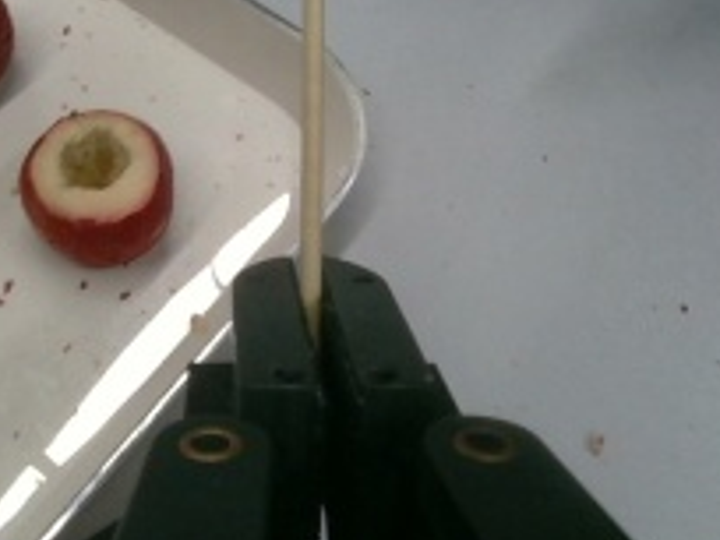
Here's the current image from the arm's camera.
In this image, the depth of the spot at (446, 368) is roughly 164 mm.
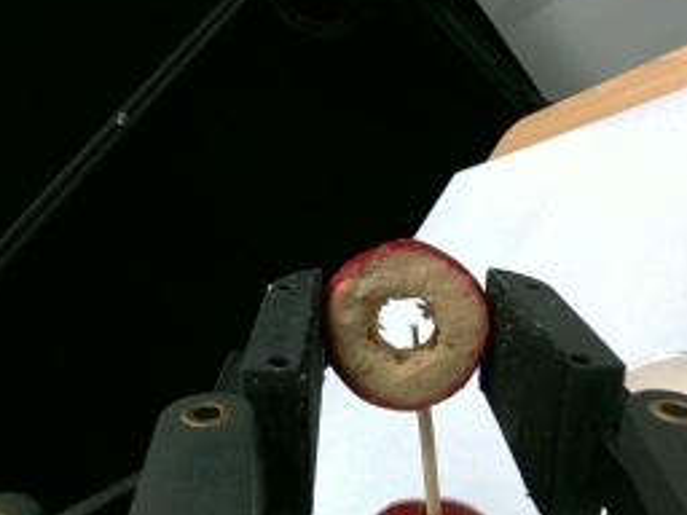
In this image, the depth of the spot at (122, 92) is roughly 1197 mm.
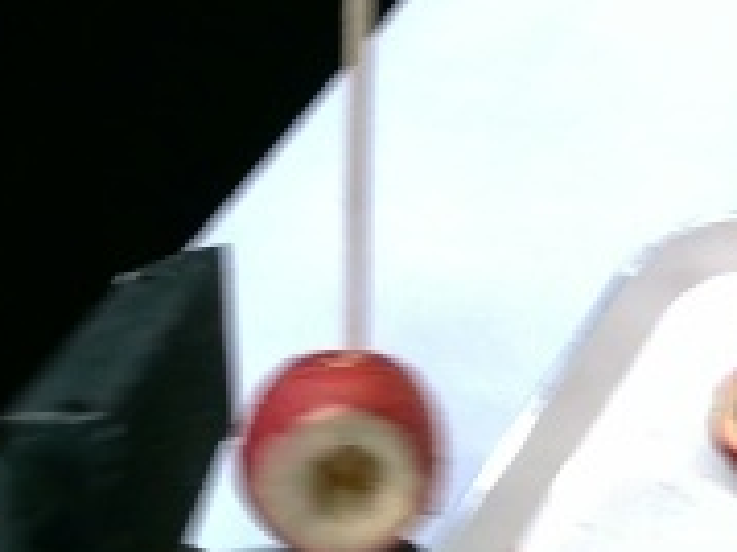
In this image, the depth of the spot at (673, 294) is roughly 258 mm.
